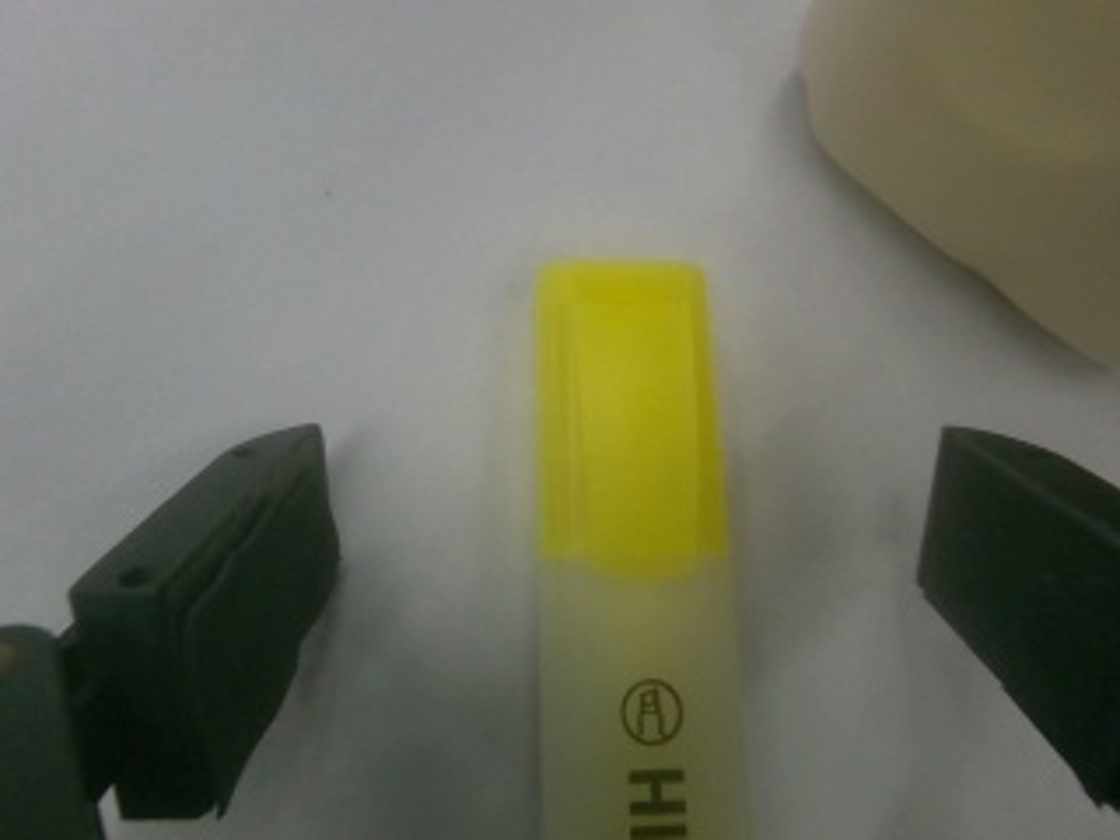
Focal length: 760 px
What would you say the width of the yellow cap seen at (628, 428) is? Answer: 2.3 cm
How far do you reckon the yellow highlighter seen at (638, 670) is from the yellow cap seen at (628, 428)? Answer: 2.9 cm
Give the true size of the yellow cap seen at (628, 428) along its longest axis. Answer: 4.0 cm
